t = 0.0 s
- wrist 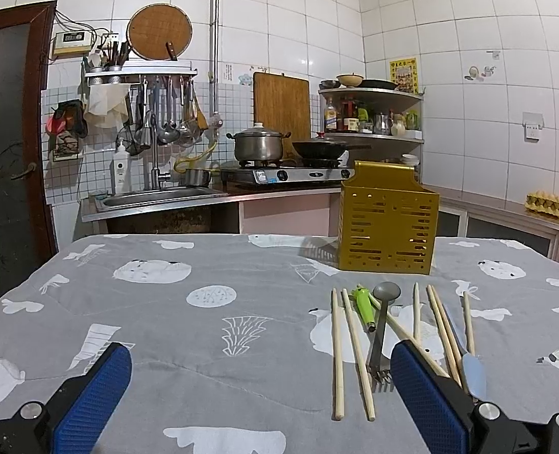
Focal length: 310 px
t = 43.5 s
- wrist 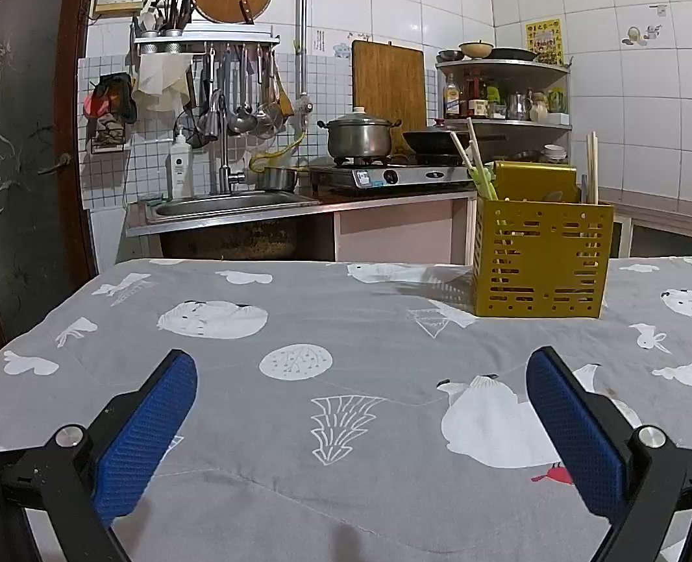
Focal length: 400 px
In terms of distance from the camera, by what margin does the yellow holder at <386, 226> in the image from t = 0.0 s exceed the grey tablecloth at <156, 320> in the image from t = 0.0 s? 14.6 centimeters
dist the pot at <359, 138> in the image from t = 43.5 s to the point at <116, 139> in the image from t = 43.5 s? 87.7 centimeters
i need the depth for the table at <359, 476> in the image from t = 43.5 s 21.6 centimeters
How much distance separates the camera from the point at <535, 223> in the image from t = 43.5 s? 38.3 centimeters
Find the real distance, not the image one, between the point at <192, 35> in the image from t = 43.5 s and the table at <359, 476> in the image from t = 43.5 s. 157.7 centimeters
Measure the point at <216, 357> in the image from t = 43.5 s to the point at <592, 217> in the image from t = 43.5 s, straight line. 39.8 centimeters
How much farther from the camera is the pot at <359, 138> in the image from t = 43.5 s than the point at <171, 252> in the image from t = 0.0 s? 86.2 centimeters
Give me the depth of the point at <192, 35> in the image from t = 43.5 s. 124.0 centimeters
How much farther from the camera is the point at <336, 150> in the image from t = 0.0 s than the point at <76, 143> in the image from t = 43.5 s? 49.6 centimeters
